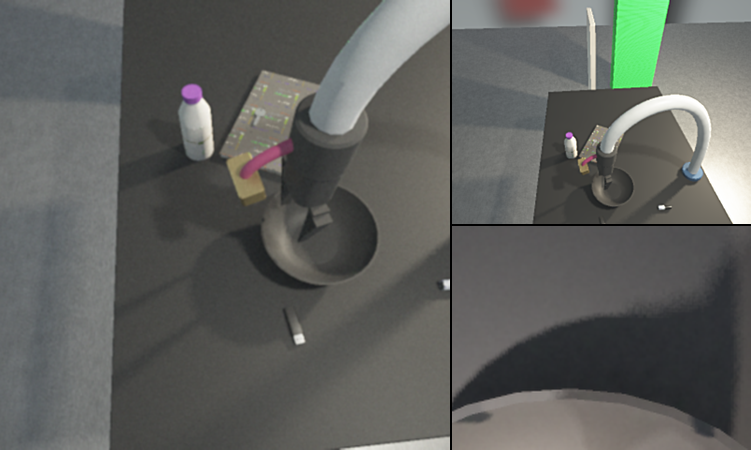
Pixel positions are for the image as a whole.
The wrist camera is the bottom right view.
The spot at (712,381) is at a depth of 19 centimeters.
Seen from the camera, the spot at (541,376) lies at a depth of 20 centimeters.
In camera coordinates, the spot at (482,322) has a depth of 20 centimeters.
The z-distance from the camera to the spot at (664,287) is 19 centimeters.
A straight line from the spot at (482,322) to the spot at (665,380) would be 7 centimeters long.
The image puts the spot at (479,312) at a depth of 20 centimeters.
